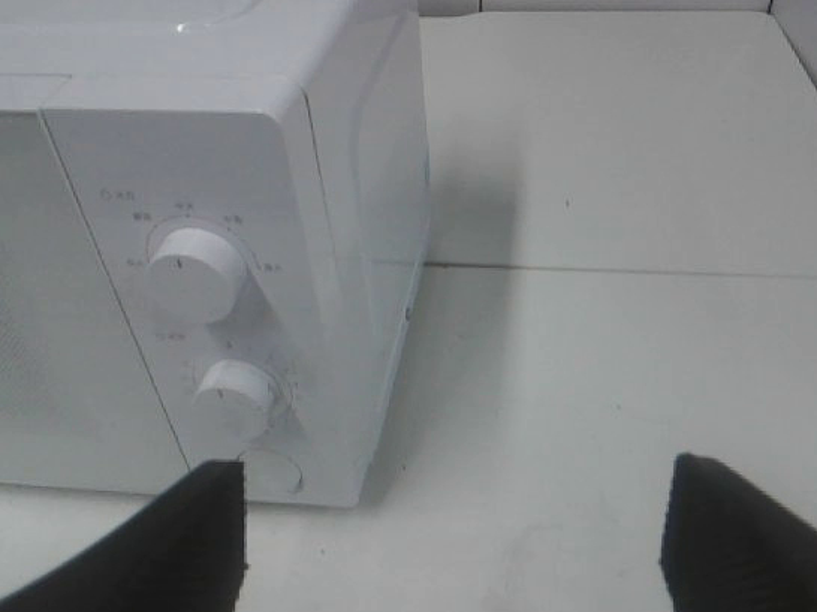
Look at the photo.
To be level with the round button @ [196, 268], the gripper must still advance 0.191m.
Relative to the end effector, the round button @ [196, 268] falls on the left.
